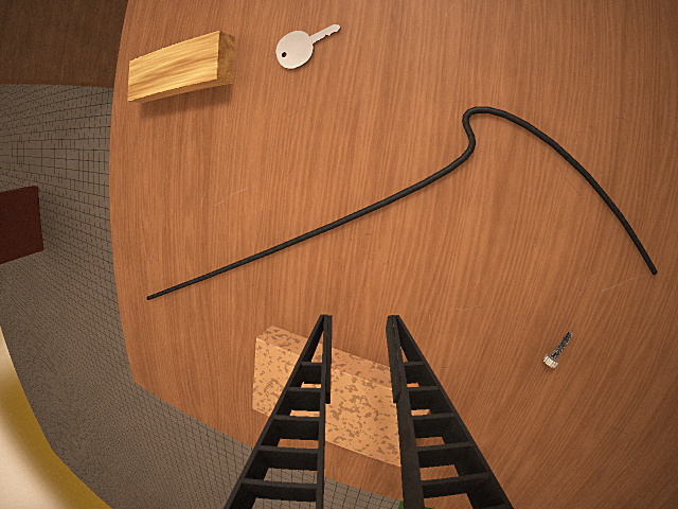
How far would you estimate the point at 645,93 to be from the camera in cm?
14.1

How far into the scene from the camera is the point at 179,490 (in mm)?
1857

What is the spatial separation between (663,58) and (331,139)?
0.241m

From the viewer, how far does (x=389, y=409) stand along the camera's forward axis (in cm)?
23.1

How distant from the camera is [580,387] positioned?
0.203 m

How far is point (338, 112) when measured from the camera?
21.5cm

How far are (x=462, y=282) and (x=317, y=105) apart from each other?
0.152 meters

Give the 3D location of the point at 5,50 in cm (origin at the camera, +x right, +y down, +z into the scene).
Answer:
(-101.2, -61.9, 56.5)

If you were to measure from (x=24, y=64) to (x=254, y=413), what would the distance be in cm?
122.8

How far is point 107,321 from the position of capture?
1.535m

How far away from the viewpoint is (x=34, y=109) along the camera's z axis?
142.5cm

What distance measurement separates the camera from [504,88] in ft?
0.578

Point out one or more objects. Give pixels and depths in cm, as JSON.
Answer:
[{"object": "bolt", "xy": [556, 352], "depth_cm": 19.7}, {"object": "key", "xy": [301, 47], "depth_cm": 20.7}, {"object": "block", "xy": [182, 68], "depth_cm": 22.3}, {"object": "box", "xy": [352, 395], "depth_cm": 23.8}]

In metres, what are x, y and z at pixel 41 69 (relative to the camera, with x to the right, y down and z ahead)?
(-0.969, -0.603, 0.719)

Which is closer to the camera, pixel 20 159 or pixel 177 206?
pixel 177 206

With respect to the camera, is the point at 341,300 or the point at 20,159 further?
the point at 20,159

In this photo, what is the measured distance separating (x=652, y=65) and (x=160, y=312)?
469 millimetres
